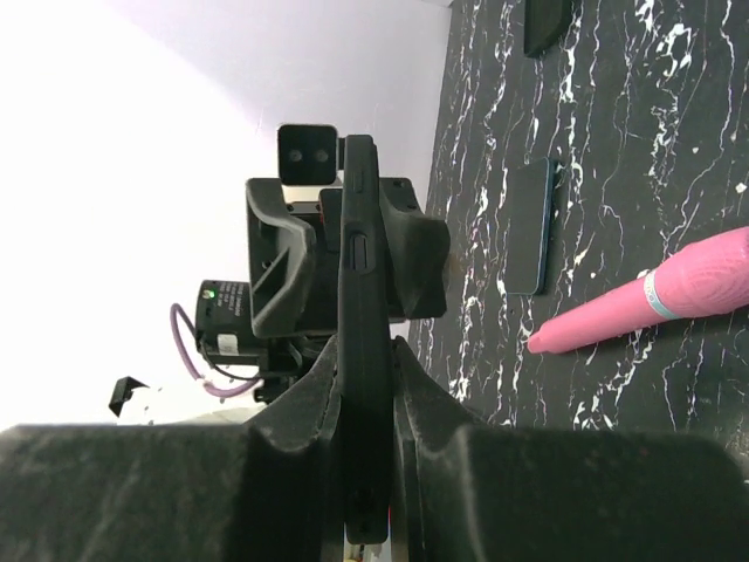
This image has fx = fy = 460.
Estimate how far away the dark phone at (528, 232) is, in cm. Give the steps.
True span ≈ 14.8 cm
Opposite edges: (526, 294), (531, 163)
Span in pixels = √((531 − 526)² + (294 − 163)²) = 131 px
Depth = focal length × true span / span in pixels = 460 × 14.8 / 131 = 52.0 cm
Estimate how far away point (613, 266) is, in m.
0.383
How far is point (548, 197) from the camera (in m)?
0.477
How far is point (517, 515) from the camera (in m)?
0.031
